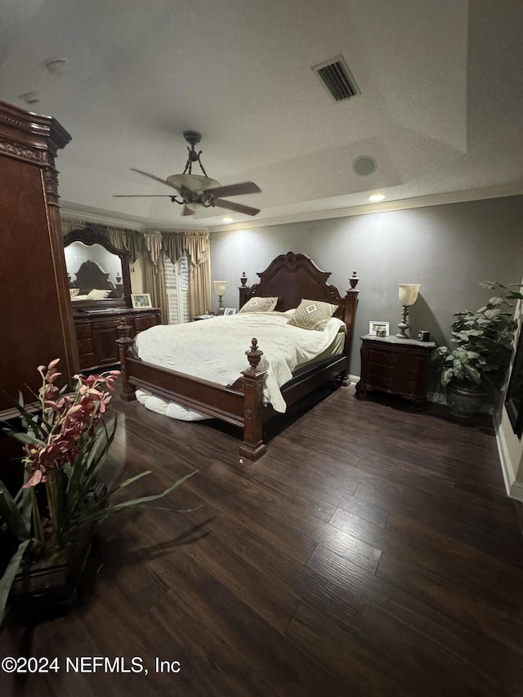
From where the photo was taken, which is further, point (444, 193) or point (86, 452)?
point (444, 193)

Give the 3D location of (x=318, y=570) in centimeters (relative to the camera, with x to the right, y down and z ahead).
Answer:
(28, 108, 135)

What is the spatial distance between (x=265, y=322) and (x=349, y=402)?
151 cm

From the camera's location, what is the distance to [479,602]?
1.21m

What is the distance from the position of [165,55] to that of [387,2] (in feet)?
3.67

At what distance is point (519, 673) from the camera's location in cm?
99

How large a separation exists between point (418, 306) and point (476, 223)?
997 millimetres

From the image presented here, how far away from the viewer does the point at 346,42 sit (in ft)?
4.65

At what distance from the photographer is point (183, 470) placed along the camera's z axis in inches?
80.8

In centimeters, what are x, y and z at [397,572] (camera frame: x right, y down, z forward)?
(66, 108, 134)

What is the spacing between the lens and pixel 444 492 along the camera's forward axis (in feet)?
6.14

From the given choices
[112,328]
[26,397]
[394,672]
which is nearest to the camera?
[394,672]

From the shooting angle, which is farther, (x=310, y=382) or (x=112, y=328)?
(x=112, y=328)

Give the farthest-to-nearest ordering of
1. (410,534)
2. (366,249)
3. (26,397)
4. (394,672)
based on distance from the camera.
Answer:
(366,249)
(410,534)
(26,397)
(394,672)

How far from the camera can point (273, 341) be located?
2838 millimetres

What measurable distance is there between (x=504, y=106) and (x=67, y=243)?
5001 millimetres

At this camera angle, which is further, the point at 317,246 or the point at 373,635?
the point at 317,246

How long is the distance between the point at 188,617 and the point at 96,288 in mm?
4712

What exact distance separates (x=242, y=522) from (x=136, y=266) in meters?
4.98

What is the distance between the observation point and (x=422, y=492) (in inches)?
73.6

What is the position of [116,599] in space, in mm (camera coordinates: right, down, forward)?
(-633, 1095, 1209)

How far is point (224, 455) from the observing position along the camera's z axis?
88.4 inches

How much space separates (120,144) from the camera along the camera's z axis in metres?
2.53
